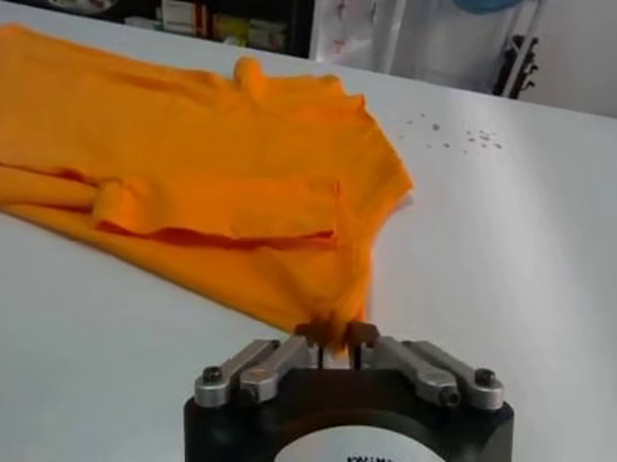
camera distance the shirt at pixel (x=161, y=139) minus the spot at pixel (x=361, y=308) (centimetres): 12
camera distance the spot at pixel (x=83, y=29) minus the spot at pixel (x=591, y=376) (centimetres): 36
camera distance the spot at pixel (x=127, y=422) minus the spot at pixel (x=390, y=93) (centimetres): -35
